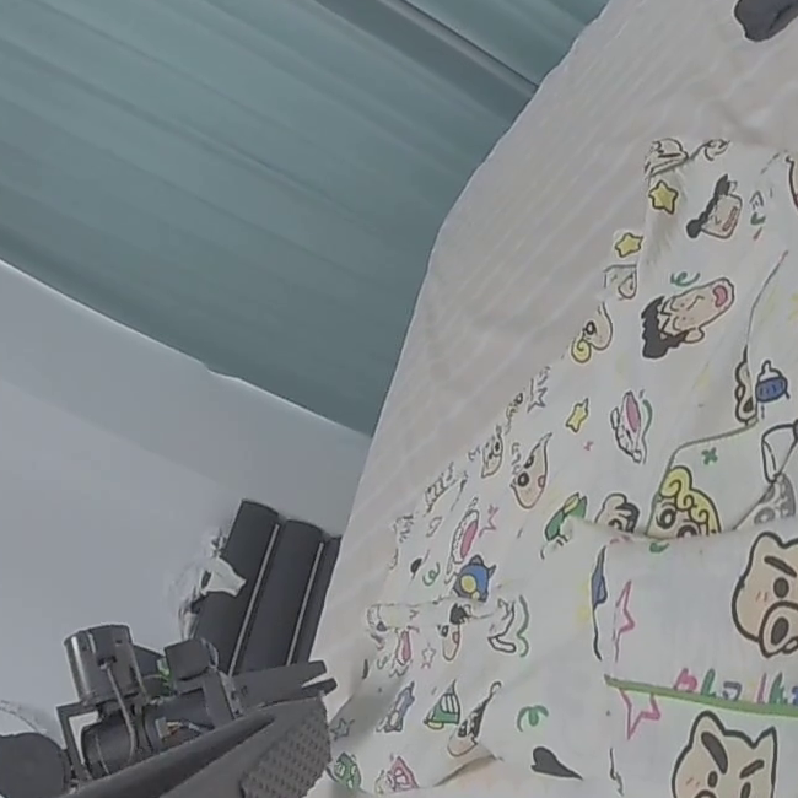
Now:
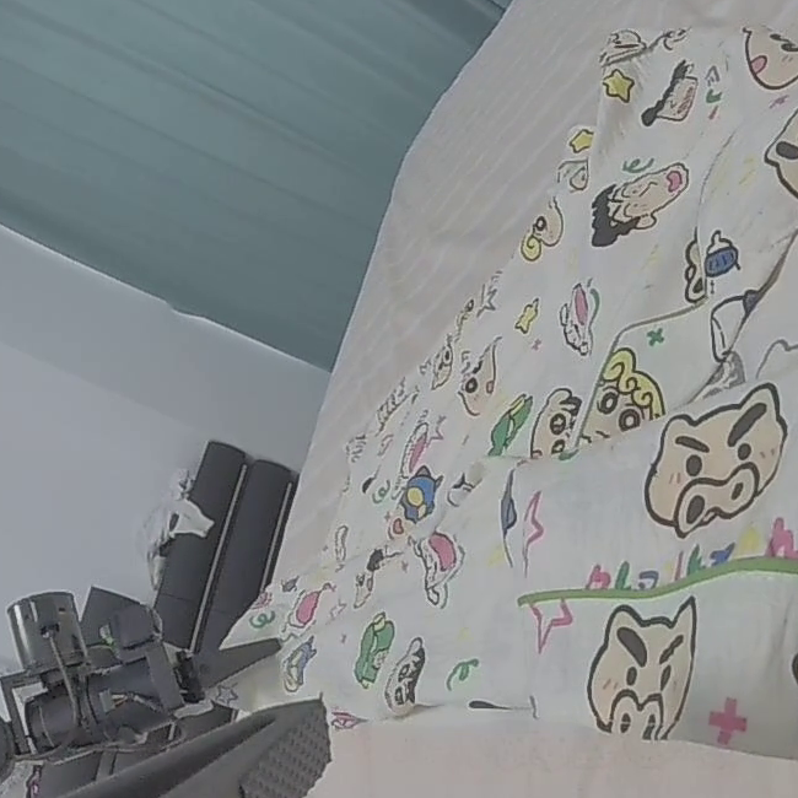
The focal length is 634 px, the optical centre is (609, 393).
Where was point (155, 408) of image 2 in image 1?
[188, 467]
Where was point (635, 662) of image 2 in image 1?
[716, 767]
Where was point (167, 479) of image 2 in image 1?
[200, 537]
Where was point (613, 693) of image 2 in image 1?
[694, 790]
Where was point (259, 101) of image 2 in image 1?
[296, 171]
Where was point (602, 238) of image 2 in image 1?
[652, 350]
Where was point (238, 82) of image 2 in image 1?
[276, 153]
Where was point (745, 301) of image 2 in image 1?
[794, 429]
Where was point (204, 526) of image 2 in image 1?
[236, 584]
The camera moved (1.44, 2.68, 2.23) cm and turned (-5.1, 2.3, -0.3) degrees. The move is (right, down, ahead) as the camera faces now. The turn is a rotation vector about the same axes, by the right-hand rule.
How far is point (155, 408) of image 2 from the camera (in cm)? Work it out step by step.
In image 1: (188, 467)
Lens distortion: too large to triangulate
Depth ≈ 197.5 cm
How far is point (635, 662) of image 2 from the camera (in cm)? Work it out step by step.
In image 1: (716, 767)
Lens distortion: too large to triangulate
Depth ≈ 15.5 cm
